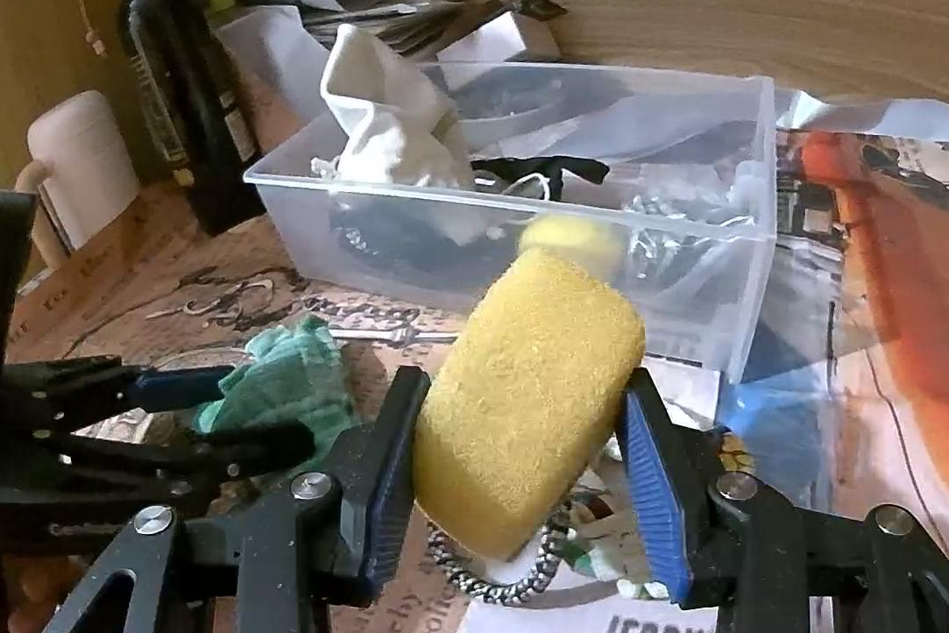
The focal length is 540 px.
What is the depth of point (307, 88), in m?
0.37
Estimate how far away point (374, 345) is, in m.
0.26
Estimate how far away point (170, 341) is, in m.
0.27
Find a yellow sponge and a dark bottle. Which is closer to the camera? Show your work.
Yellow sponge: at (526, 393), depth: about 10.1 cm
Dark bottle: at (200, 131), depth: about 35.2 cm
Comparison: 10.1 < 35.2
Closer: yellow sponge
